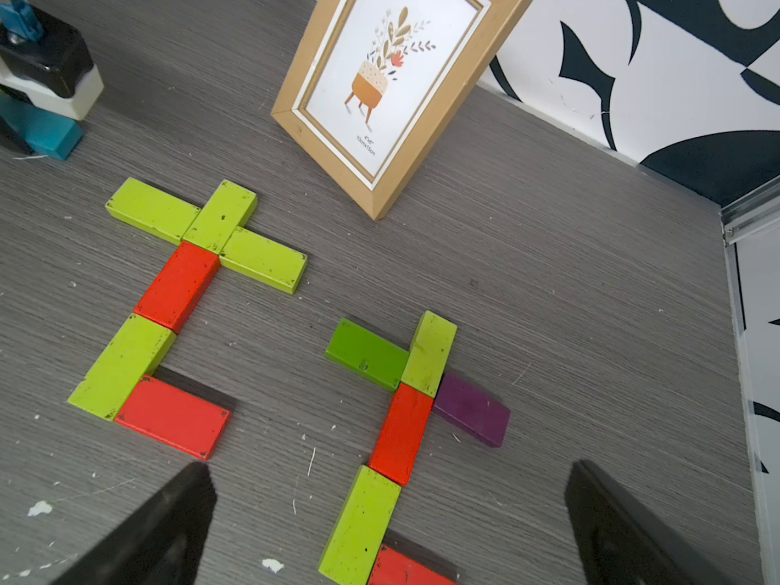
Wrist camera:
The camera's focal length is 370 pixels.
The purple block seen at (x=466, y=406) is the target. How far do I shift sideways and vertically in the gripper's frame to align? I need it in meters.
0.05 m to the right, 0.13 m down
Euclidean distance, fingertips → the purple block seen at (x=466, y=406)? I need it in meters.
0.20 m
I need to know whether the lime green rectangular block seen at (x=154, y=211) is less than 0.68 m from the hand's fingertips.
Yes
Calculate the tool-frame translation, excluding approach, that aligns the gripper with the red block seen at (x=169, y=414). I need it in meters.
0.15 m to the left, 0.09 m down
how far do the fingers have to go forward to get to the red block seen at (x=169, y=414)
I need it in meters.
0.11 m
